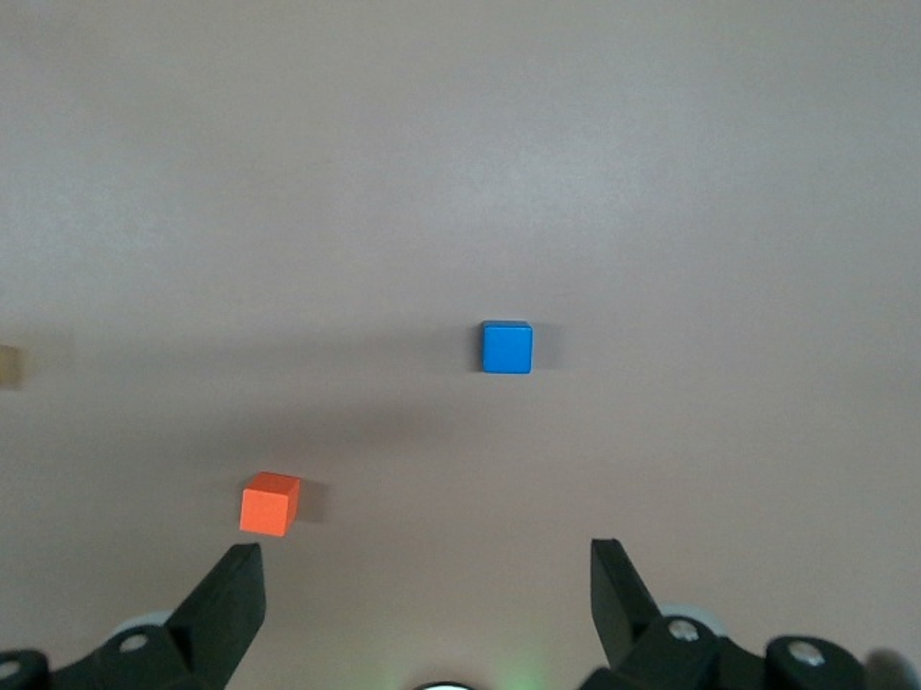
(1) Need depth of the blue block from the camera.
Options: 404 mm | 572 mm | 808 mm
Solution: 572 mm
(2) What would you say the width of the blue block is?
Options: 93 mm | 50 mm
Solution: 50 mm
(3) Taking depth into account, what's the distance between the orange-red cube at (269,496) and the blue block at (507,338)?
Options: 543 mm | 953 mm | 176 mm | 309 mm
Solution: 309 mm
